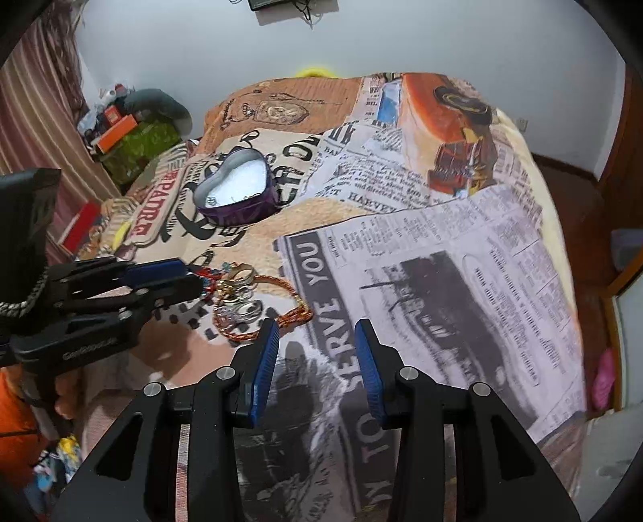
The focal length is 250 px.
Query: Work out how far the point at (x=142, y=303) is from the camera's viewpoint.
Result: Roughly 4.7 in
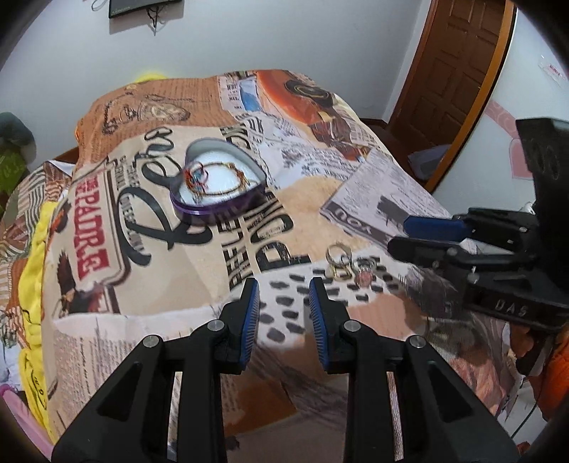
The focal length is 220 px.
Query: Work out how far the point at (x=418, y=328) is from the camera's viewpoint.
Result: Roughly 5.0 in
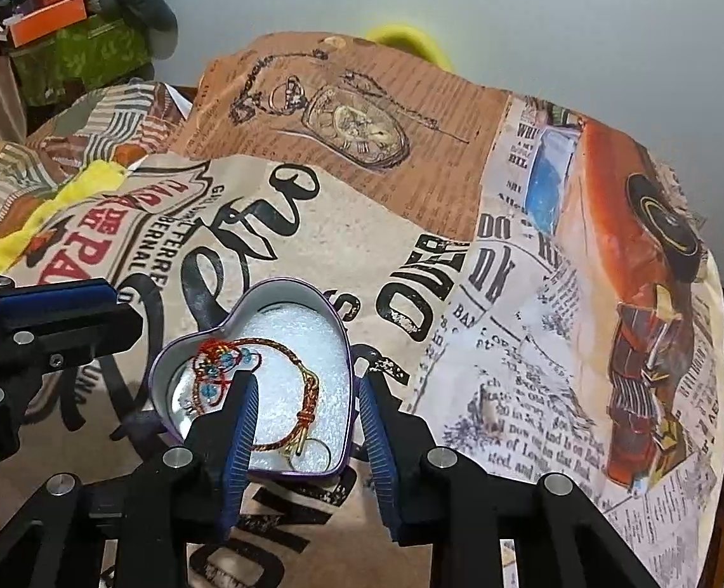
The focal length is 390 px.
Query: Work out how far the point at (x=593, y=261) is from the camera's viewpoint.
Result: Roughly 15.8 in
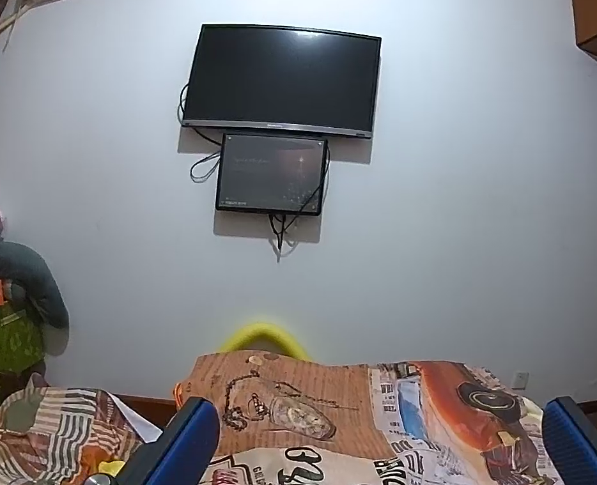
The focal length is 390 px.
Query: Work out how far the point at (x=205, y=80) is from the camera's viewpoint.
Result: Roughly 55.5 in
